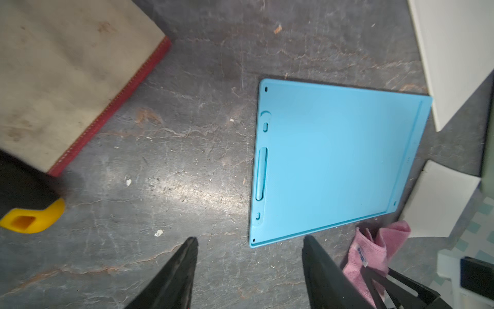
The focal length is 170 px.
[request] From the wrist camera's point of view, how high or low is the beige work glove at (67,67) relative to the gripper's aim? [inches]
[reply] 3.3 up
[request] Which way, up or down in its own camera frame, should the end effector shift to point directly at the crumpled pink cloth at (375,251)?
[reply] down
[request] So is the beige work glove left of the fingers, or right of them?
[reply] left
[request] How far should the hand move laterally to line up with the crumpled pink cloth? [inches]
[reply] 8.0 right
